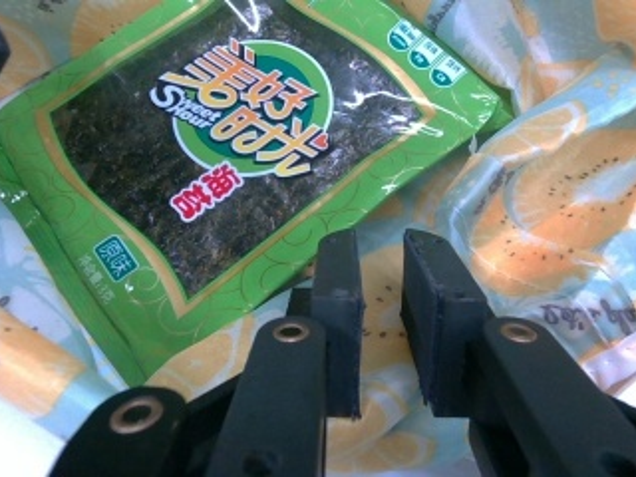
Prompt: Camera distance of pixel (x=549, y=225)? I need it in millimeters. No need to be exact. Reply in plain English.
Response: From the viewpoint of this photo, pixel (x=549, y=225) is 98 millimetres away.

Prompt: I'm checking: pixel (x=86, y=78) further than 92 millimetres from the camera?
Response: yes

Prompt: If I'm looking through this camera, how far away is the packet seen at (x=221, y=130)? I need it in millimeters. No need to be exact. Reply in plain English.
Response: The packet seen at (x=221, y=130) appears at a camera distance of 134 millimetres.

Prompt: Which is at less depth: pixel (x=392, y=70) or pixel (x=410, y=251)? Reply in plain English.
Response: Of the two, pixel (x=392, y=70) and pixel (x=410, y=251), the one nearest the camera is pixel (x=410, y=251).

Prompt: What's the distance between pixel (x=86, y=78) and the packet seen at (x=221, y=130)? I need it in millimeters. No need to be exact. Reply in plain English.
Response: The real-world distance between pixel (x=86, y=78) and the packet seen at (x=221, y=130) is approximately 48 millimetres.

Prompt: How far back from the lens is the cloth seen at (x=599, y=179)? I need it in millimeters. No need to be exact. Reply in plain English.
Response: The distance from the camera to the cloth seen at (x=599, y=179) is 100 millimetres.

